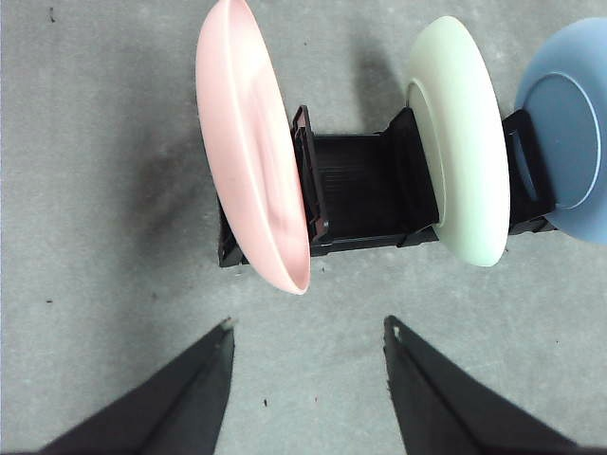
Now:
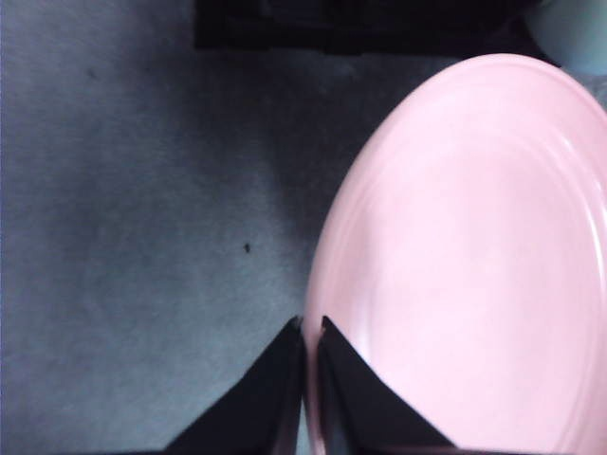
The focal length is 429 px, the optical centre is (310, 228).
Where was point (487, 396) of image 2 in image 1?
out of view
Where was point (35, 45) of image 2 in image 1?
[119, 282]
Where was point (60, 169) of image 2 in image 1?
[137, 365]
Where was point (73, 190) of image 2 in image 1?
[146, 378]
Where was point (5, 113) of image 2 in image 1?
[100, 331]
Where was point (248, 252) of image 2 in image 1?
[266, 406]
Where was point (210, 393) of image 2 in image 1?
out of view
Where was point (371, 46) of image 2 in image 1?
[335, 249]
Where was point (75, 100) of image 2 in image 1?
[146, 315]
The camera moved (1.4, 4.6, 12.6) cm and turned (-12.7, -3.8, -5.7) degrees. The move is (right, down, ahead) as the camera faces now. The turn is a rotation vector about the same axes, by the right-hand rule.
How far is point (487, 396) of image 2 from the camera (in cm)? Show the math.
In image 1: out of view, so can't triangulate
Estimated depth ≈ 16.0 cm
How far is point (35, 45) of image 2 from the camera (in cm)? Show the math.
In image 1: (119, 282)
Lens distortion: small
With the camera's turn undone = (119, 282) rotated by (12.7, 3.8, 5.7) degrees = (152, 169)
Disparity in y = 169 - 45 = 124 px
Pixels from centre = 169 - 228 = -59 px
Depth = (focal length · move down - pixels from centre · move ahead) / disparity = (429 · 4.6 - (-59) · 12.6) / 124 = (1973.4 - (-743.4)) / 124 = 2716.8 / 124 = 21.9 cm
